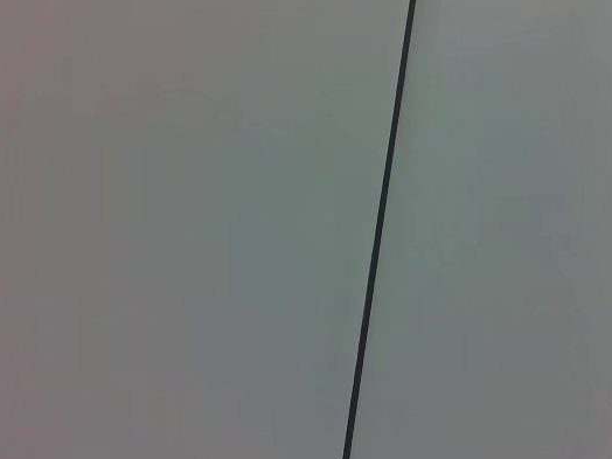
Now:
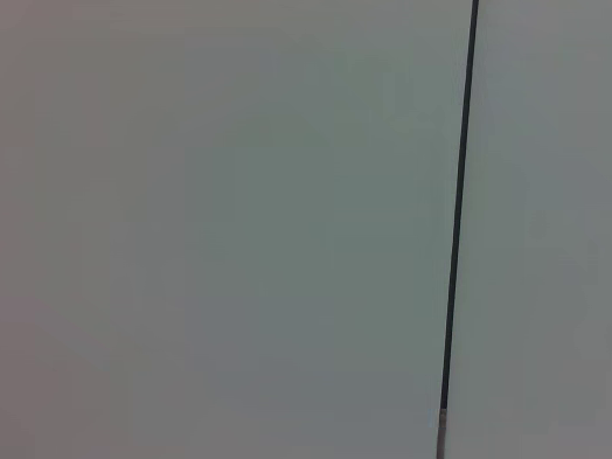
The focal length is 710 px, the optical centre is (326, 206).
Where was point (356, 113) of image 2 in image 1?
[268, 221]
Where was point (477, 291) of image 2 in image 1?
[381, 419]
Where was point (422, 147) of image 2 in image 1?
[333, 261]
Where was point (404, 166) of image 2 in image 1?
[314, 279]
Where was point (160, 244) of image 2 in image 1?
[42, 346]
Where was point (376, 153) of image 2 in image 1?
[286, 264]
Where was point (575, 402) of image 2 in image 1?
out of view
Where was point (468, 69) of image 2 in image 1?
[386, 185]
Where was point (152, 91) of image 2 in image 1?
[53, 180]
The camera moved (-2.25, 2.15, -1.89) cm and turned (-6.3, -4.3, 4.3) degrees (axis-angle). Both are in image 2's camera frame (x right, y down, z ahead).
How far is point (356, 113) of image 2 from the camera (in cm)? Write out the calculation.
Same point in image 1: (268, 221)
Lens distortion: small
Corrected for the turn = (268, 221) rotated by (6.3, 4.3, -4.3) degrees = (320, 145)
Parallax in x = 320 − 356 = -36 px
Pixels from centre = 320 − 326 = -6 px
Depth = (focal length × move right − pixels from centre × move ahead) ÷ parallax = (710 × (-2.25) − (-6) × (-1.89)) ÷ (-36) = (-1597.5 − 11.34) ÷ (-36) = -1608.84 ÷ (-36) = 44.7 cm
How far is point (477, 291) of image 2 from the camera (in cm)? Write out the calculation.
Same point in image 1: (381, 419)
Lens distortion: small
Corrected for the turn = (381, 419) rotated by (6.3, 4.3, -4.3) degrees = (446, 331)
Parallax in y = 331 − 291 = 40 px
Pixels from centre = 331 − 206 = 125 px
Depth = (focal length × move down − pixels from centre × move ahead) ÷ parallax = (710 × 2.15 − 125 × (-1.89)) ÷ 40 = (1526.5 − (-236.25)) ÷ 40 = 1762.75 ÷ 40 = 44.1 cm
